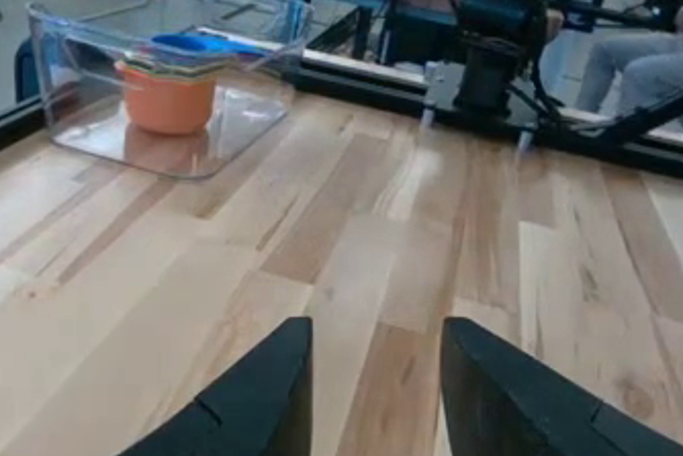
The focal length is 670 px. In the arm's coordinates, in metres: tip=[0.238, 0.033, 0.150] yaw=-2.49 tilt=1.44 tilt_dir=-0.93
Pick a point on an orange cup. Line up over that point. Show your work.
Orange cup: at (168, 103)
Going straight down, the gripper lands: below the picture
Error right in the picture: about -0.122 m
Error up in the picture: about 0.412 m
Picture right, in the arm's axes = (cos(yaw), sin(yaw)) = (cos(-2.49), sin(-2.49)) = (-0.795, -0.606)
Picture up, in the arm's axes = (-sin(yaw), cos(yaw)) = (0.606, -0.795)
Move = error right * picture right + error up * picture up = -0.122 * (-0.795, -0.606) + 0.412 * (0.606, -0.795) = (0.347, -0.254) m
New position = tip + move = (0.238, 0.033) + (0.347, -0.254) = (0.585, -0.221) m
Length of the move = sqrt(0.347^2 + (-0.254)^2) = 0.430 m
Lined up before the move (within 0.02 m)? 0.430 >= 0.02, so no
